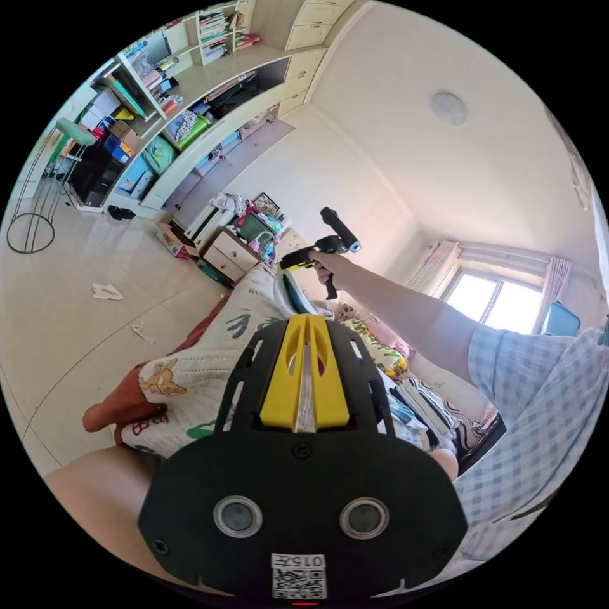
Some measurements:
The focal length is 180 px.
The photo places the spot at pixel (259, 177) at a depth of 6.9 feet.
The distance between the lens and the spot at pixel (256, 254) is 6.7 feet.
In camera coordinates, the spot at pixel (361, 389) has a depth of 0.2 feet.
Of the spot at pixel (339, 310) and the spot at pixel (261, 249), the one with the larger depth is the spot at pixel (339, 310).
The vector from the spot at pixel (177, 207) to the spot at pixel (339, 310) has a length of 10.4 feet.
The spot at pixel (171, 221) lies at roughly 6.8 feet from the camera.
